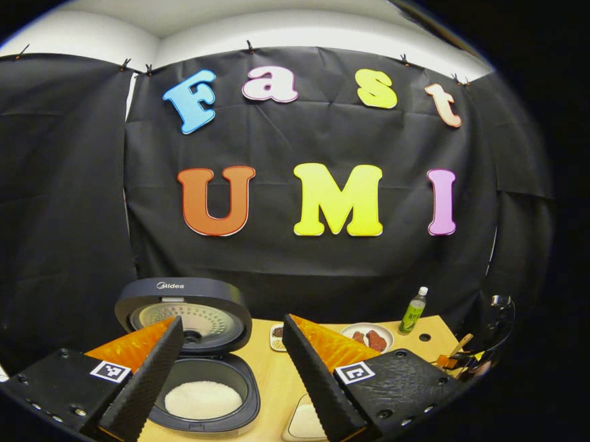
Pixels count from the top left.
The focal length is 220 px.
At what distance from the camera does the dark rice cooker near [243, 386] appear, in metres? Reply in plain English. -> The estimated depth of the dark rice cooker near [243, 386] from the camera is 0.281 m.
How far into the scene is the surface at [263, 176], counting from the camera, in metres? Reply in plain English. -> From the lens, the surface at [263, 176] is about 0.759 m away.
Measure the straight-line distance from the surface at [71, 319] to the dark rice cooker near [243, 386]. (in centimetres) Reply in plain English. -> The direct distance between the surface at [71, 319] and the dark rice cooker near [243, 386] works out to 74.4 cm.
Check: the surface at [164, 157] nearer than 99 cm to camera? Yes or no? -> yes
